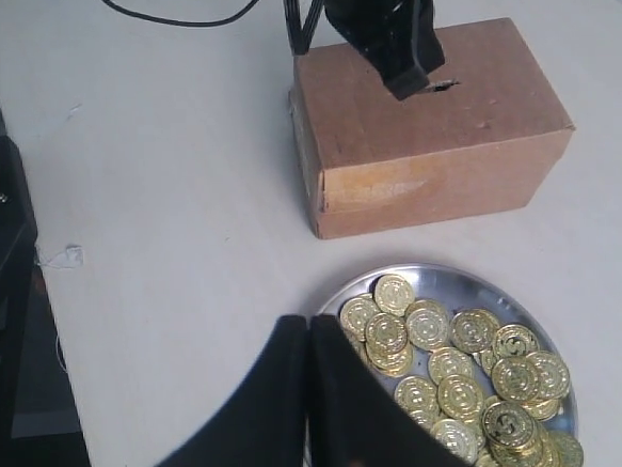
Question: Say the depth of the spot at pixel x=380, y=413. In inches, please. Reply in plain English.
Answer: In this image, the depth of the spot at pixel x=380, y=413 is roughly 3.1 inches.

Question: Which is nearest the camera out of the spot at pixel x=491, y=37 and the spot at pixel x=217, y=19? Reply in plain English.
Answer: Looking at the spot at pixel x=491, y=37 and the spot at pixel x=217, y=19, the camera sits closer to the spot at pixel x=491, y=37.

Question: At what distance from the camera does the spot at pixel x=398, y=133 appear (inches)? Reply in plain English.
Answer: From the lens, the spot at pixel x=398, y=133 is about 15.7 inches away.

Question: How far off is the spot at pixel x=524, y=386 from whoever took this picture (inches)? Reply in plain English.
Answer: The z-distance from the camera to the spot at pixel x=524, y=386 is 15.6 inches.

